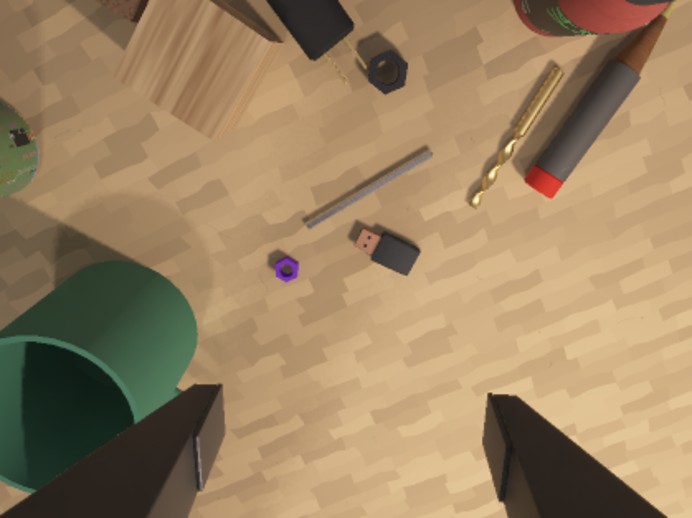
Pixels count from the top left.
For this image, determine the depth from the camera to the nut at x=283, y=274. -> 35.4 centimetres
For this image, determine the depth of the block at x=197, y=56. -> 27.0 centimetres
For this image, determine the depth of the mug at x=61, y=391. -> 35.5 centimetres
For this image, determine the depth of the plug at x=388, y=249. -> 34.3 centimetres
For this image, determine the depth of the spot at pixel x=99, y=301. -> 30.6 centimetres
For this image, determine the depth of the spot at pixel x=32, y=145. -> 32.8 centimetres
